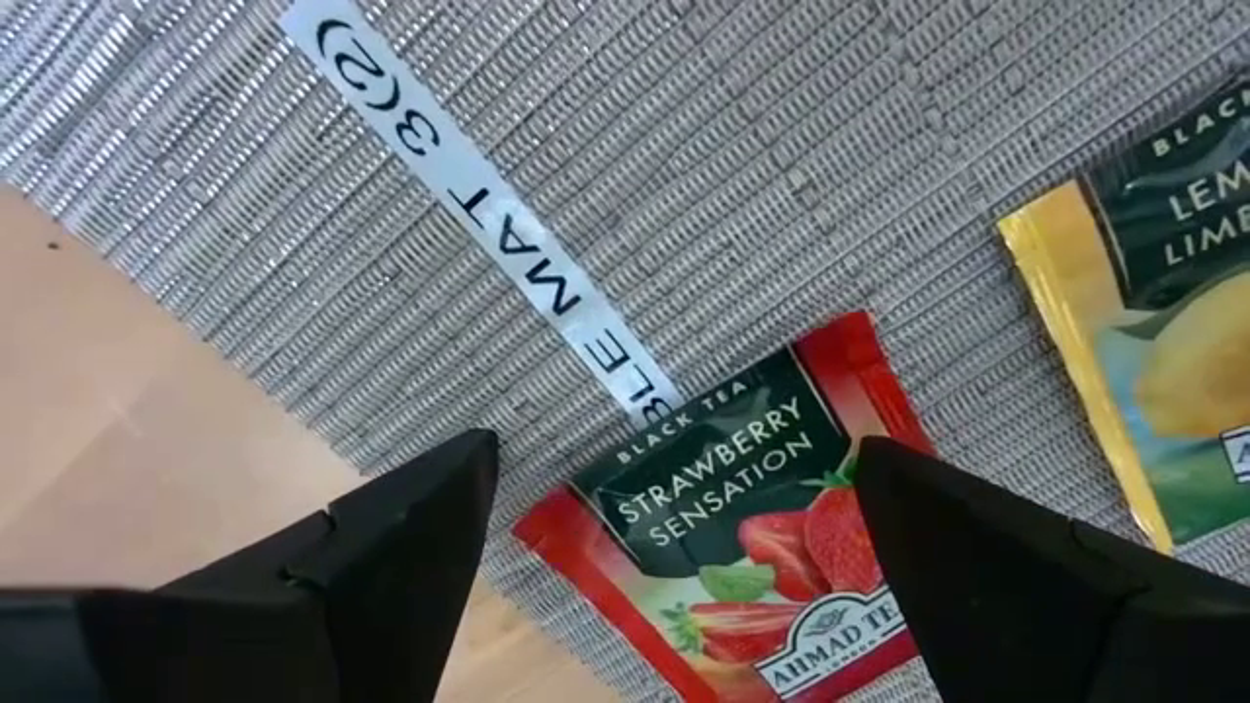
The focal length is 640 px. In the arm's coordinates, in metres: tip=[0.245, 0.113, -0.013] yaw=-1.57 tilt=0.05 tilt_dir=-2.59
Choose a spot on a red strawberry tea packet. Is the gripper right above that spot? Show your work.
Red strawberry tea packet: at (752, 537)
Where the gripper would land: (688, 467)
Error right in the picture ≈ 0.010 m
Error up in the picture ≈ -0.007 m
Picture right, in the arm's axes = (cos(yaw), sin(yaw)) = (cos(-1.57), sin(-1.57)) = (0.001, -1.000)
Picture up, in the arm's axes = (-sin(yaw), cos(yaw)) = (1.000, 0.001)
Move = error right × picture right + error up × picture up = 0.010 × (0.001, -1.000) + (-0.007) × (1.000, 0.001) = (-0.007, -0.010) m
New position = tip + move = (0.245, 0.113) + (-0.007, -0.010) = (0.238, 0.103) m
Length of the move = √((-0.007)² + (-0.010)²) = 0.012 m
Lined up (within 0.02 m)? 0.012 < 0.02, so yes
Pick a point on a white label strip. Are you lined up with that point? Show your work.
White label strip: at (489, 233)
Where the gripper would land: (688, 467)
Error right in the picture ≈ -0.028 m
Error up in the picture ≈ 0.044 m
Picture right, in the arm's axes = (cos(yaw), sin(yaw)) = (cos(-1.57), sin(-1.57)) = (0.001, -1.000)
Picture up, in the arm's axes = (-sin(yaw), cos(yaw)) = (1.000, 0.001)
Move = error right × picture right + error up × picture up = -0.028 × (0.001, -1.000) + 0.044 × (1.000, 0.001) = (0.044, 0.028) m
New position = tip + move = (0.245, 0.113) + (0.044, 0.028) = (0.289, 0.141) m
Length of the move = √(0.044² + 0.028²) = 0.052 m
Lined up (within 0.02 m)? 0.052 ≥ 0.02, so no
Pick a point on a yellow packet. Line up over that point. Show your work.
Yellow packet: at (1172, 372)
Where the gripper would land: (688, 467)
Error right in the picture ≈ 0.067 m
Error up in the picture ≈ 0.024 m
Picture right, in the arm's axes = (cos(yaw), sin(yaw)) = (cos(-1.57), sin(-1.57)) = (0.001, -1.000)
Picture up, in the arm's axes = (-sin(yaw), cos(yaw)) = (1.000, 0.001)
Move = error right × picture right + error up × picture up = 0.067 × (0.001, -1.000) + 0.024 × (1.000, 0.001) = (0.024, -0.067) m
New position = tip + move = (0.245, 0.113) + (0.024, -0.067) = (0.269, 0.046) m
Length of the move = √(0.024² + (-0.067)²) = 0.071 m
Lined up to begin with (within 0.02 m)? 0.071 ≥ 0.02, so no
